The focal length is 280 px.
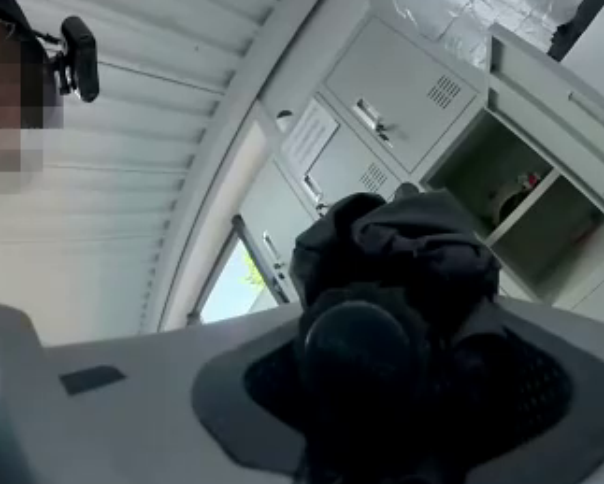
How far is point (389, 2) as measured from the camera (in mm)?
637

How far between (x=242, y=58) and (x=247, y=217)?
1128mm

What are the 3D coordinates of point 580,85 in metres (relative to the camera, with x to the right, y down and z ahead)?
(0.327, -0.173, 0.190)

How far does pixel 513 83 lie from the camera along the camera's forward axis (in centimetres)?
31.9

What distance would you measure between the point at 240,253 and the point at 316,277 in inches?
99.84

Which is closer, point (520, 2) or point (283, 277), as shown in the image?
point (520, 2)

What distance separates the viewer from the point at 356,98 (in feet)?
2.291

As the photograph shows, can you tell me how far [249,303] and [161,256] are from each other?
2.905ft

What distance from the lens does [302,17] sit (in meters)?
1.251

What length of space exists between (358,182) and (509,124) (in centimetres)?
41.5

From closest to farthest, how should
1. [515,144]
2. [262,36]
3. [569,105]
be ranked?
[569,105] < [515,144] < [262,36]

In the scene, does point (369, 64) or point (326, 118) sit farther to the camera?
point (326, 118)

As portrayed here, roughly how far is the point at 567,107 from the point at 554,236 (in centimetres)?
63.2

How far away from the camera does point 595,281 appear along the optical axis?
37.8cm

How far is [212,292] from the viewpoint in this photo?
3.053m

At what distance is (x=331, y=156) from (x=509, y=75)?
53.5 centimetres

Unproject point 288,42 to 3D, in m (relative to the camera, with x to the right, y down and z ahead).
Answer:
(-0.147, -1.074, 1.358)

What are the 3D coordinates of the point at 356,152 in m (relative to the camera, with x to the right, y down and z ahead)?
(0.137, -0.236, 0.727)

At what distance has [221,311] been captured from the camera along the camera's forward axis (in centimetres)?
301.6

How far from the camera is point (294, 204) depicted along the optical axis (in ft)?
3.048

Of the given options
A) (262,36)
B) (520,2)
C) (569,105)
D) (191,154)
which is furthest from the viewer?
(191,154)

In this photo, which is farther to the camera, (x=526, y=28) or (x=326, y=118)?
(x=326, y=118)

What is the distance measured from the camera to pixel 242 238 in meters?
2.346
